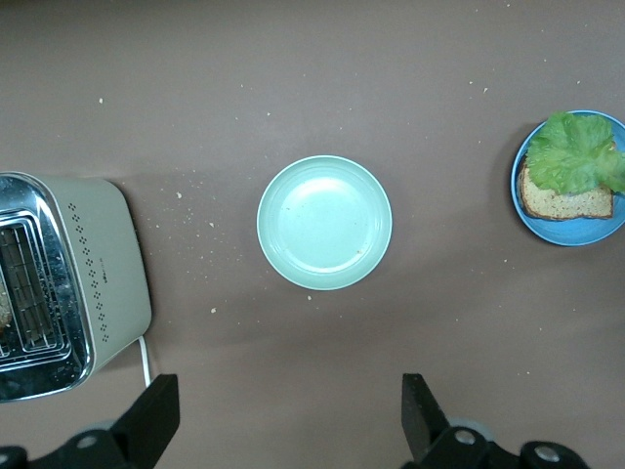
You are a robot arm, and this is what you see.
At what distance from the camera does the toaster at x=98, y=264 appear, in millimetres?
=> The toaster at x=98, y=264 has a depth from the camera of 452 mm.
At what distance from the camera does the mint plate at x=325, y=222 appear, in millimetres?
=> The mint plate at x=325, y=222 has a depth from the camera of 575 mm.
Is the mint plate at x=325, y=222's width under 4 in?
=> no
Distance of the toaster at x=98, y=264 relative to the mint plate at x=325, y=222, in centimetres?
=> The estimated distance from the toaster at x=98, y=264 to the mint plate at x=325, y=222 is 30.8 cm.
